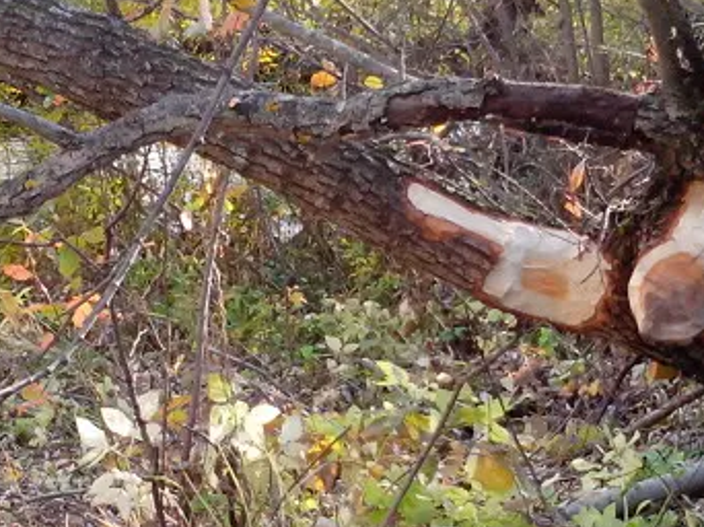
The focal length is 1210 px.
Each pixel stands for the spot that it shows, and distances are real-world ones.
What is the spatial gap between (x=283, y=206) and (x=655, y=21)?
3.91 m

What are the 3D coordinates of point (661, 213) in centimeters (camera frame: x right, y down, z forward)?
(66, -11, 262)

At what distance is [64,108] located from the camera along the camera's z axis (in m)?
4.71

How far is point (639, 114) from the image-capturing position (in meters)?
2.45

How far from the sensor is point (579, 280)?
112 inches

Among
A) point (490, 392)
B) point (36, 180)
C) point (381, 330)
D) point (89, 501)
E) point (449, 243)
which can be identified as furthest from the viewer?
point (381, 330)

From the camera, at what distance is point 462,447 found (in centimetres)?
325

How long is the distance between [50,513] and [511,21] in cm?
347

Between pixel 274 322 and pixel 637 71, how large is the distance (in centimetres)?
209

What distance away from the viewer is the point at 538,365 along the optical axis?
4376 mm

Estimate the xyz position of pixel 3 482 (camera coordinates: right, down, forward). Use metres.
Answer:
(-1.03, 0.64, 3.49)

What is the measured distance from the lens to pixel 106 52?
296cm

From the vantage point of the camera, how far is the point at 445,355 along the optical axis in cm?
503

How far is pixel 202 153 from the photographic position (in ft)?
9.68

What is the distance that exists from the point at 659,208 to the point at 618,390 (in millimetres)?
1159

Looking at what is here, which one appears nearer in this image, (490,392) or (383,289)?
(490,392)

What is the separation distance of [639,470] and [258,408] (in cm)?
101

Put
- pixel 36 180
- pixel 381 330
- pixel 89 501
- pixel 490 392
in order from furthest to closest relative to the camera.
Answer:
1. pixel 381 330
2. pixel 490 392
3. pixel 89 501
4. pixel 36 180

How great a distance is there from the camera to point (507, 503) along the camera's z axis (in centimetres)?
313

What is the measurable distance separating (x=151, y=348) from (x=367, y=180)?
2435 mm

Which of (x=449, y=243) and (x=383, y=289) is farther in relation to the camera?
(x=383, y=289)

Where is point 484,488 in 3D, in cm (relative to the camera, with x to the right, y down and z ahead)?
(33, 57, 303)

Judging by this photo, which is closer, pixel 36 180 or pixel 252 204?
pixel 36 180
